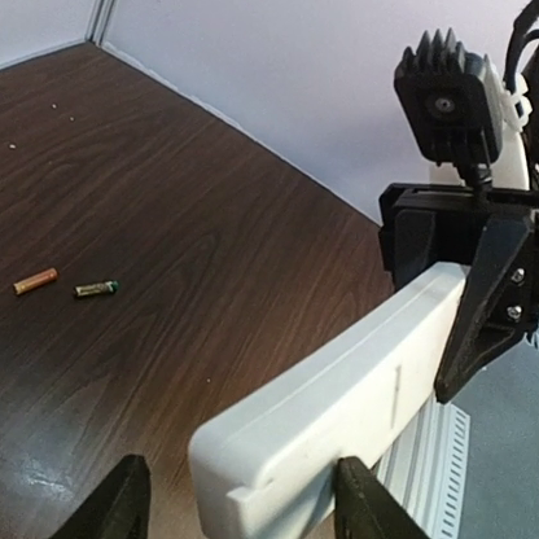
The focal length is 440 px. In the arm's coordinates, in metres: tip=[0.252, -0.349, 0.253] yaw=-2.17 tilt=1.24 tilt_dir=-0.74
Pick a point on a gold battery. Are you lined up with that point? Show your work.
Gold battery: at (105, 286)
Spot straight below the gripper: (241, 477)
Gap right in the picture ≈ -0.039 m
Gap up in the picture ≈ 0.230 m
Picture right, in the arm's axes = (cos(yaw), sin(yaw)) = (cos(-2.17), sin(-2.17)) = (-0.564, -0.826)
Picture up, in the arm's axes = (-sin(yaw), cos(yaw)) = (0.826, -0.564)
Move = gap right × picture right + gap up × picture up = -0.039 × (-0.564, -0.826) + 0.230 × (0.826, -0.564) = (0.212, -0.098) m
Target = tip + move = (0.252, -0.349) + (0.212, -0.098) = (0.464, -0.447) m
Distance to move = √(0.212² + (-0.098)²) = 0.234 m
Lined up (within 0.02 m)? 0.234 ≥ 0.02, so no
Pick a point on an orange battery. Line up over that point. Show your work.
Orange battery: at (48, 276)
Spot straight below the gripper: (241, 477)
Gap right in the picture ≈ -0.094 m
Gap up in the picture ≈ 0.221 m
Picture right, in the arm's axes = (cos(yaw), sin(yaw)) = (cos(-2.17), sin(-2.17)) = (-0.564, -0.826)
Picture up, in the arm's axes = (-sin(yaw), cos(yaw)) = (0.826, -0.564)
Move = gap right × picture right + gap up × picture up = -0.094 × (-0.564, -0.826) + 0.221 × (0.826, -0.564) = (0.236, -0.047) m
Target = tip + move = (0.252, -0.349) + (0.236, -0.047) = (0.488, -0.396) m
Distance to move = √(0.236² + (-0.047)²) = 0.241 m
Lined up before moving (within 0.02 m)? 0.241 ≥ 0.02, so no
